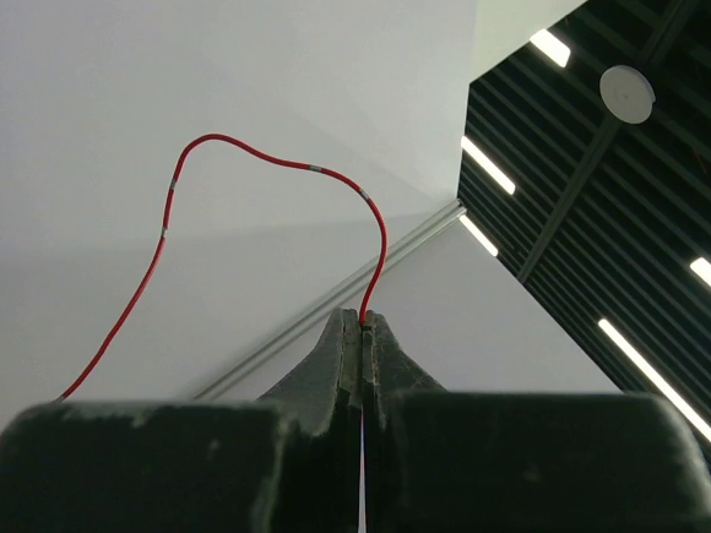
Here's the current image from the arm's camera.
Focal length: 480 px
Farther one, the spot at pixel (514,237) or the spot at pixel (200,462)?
The spot at pixel (514,237)

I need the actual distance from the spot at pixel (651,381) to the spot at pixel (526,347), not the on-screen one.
Around 2844 mm

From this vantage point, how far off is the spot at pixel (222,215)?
Around 559 mm

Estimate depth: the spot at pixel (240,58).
Around 410 mm

